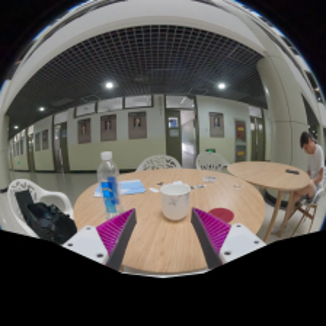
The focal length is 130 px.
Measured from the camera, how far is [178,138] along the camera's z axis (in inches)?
185.84

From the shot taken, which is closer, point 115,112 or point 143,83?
point 143,83

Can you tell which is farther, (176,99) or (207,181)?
(176,99)

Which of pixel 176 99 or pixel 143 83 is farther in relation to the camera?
pixel 176 99

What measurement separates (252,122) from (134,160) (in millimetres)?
5697

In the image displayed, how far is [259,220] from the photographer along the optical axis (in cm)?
29.2

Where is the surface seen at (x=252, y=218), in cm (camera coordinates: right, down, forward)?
(29.9, 18.9, 31.4)

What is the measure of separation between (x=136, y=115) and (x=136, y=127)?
1.388 feet

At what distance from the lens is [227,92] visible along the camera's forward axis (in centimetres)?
368.0

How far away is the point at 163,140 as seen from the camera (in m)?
4.519

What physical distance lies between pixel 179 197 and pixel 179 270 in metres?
0.202

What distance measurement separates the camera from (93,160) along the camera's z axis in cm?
431.1

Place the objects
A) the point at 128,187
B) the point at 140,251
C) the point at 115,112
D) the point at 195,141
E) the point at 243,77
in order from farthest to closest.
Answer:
the point at 195,141 → the point at 115,112 → the point at 243,77 → the point at 128,187 → the point at 140,251

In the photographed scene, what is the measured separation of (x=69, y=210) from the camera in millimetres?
797

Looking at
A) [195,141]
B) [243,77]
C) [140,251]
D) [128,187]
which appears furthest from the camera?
[195,141]

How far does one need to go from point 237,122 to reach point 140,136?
4243 mm

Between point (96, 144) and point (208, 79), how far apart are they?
4.319m

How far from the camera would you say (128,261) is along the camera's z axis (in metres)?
0.209

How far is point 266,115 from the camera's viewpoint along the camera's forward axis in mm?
4631

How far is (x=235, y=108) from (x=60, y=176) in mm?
7899

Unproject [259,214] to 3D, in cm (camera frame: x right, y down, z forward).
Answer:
(34.4, 18.6, 32.3)

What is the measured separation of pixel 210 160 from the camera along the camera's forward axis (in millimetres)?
2091

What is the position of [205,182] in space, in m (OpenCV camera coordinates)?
(0.255, 0.120, 0.727)
